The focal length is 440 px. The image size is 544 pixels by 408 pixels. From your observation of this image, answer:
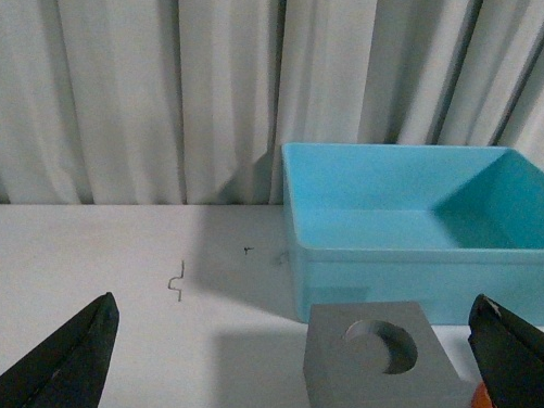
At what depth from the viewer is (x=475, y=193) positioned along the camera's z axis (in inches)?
24.30

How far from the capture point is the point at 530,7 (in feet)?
1.630

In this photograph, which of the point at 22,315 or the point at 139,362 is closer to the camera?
the point at 139,362

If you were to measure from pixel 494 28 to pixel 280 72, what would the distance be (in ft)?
0.816

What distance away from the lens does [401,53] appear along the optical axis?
539 millimetres

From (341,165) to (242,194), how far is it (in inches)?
5.63

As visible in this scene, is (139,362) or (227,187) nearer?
(139,362)

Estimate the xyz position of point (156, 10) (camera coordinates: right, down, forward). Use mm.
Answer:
(-127, -214, 470)

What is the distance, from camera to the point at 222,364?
1.297 ft

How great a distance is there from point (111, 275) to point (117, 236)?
7.7 cm

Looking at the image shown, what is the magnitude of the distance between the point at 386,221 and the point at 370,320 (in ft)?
0.982

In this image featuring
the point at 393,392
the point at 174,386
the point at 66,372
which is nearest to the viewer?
the point at 66,372

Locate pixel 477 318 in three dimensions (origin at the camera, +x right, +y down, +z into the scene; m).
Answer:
(0.046, 0.026, 0.100)

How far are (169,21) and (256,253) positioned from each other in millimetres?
289

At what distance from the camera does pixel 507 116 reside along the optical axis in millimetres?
599

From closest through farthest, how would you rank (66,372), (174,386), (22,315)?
1. (66,372)
2. (174,386)
3. (22,315)

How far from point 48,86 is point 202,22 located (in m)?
0.204

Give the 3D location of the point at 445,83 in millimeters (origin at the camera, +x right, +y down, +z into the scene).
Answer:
(220, -153, 563)

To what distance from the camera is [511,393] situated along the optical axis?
0.089 metres

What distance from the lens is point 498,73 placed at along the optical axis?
54.2 centimetres

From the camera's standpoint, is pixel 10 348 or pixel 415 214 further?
pixel 415 214

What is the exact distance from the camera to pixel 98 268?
0.496m

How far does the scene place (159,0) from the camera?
466 millimetres
